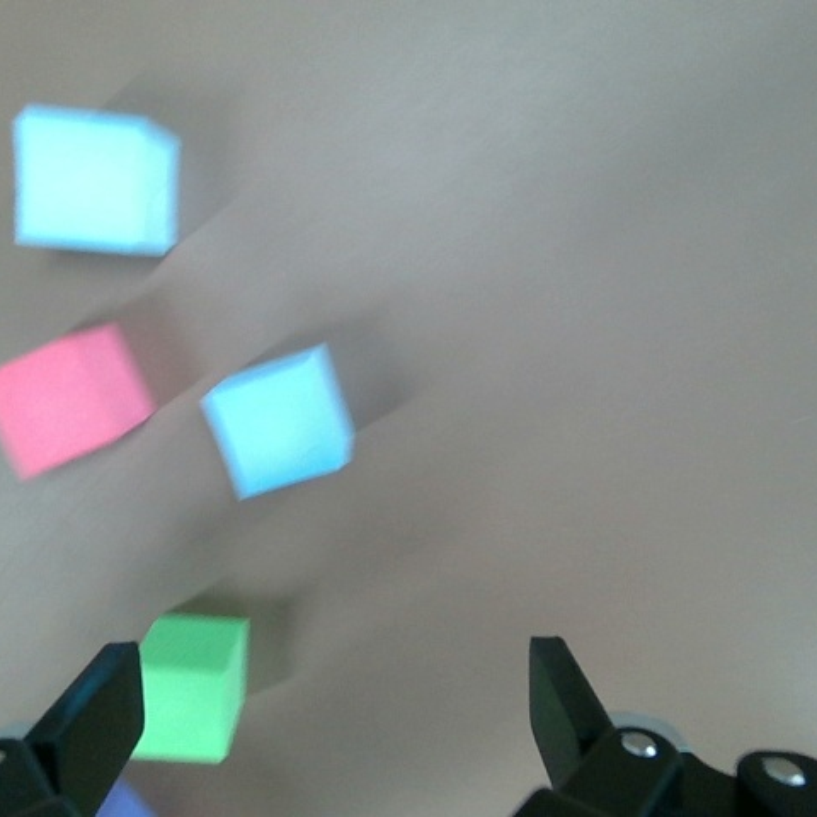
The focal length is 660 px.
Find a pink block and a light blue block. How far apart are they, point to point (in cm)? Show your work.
Pink block: pixel (67, 399), depth ≈ 34.9 cm
Light blue block: pixel (97, 171), depth ≈ 32.3 cm
Offset in the image plane ≈ 11.5 cm
Depth offset = 34.9 - 32.3 = 2.6 cm
Straight-line distance = sqrt(offset in the image plane^2 + depth offset^2) = sqrt(11.5^2 + 2.6^2) = 11.8 cm
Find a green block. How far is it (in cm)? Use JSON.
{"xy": [193, 654], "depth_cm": 40.7}
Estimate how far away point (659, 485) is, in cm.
42.5
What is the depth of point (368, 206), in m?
0.385
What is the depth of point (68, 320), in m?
0.399
